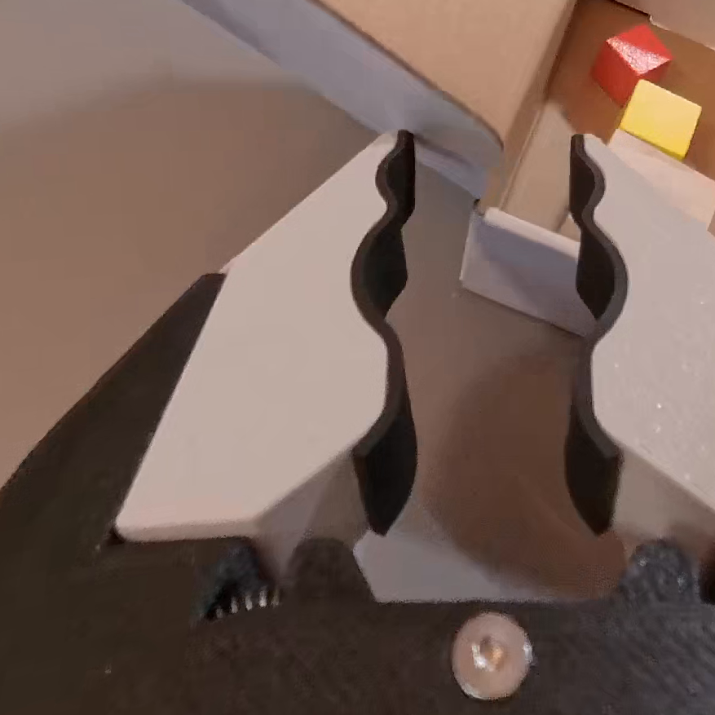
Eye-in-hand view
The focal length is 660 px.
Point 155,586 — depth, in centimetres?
about 7.0 centimetres
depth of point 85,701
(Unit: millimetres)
about 63 millimetres
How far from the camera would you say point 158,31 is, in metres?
about 0.243 metres
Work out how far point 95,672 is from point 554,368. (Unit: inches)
about 6.6 inches
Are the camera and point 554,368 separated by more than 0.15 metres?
yep
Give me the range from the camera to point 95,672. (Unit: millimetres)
about 66 millimetres
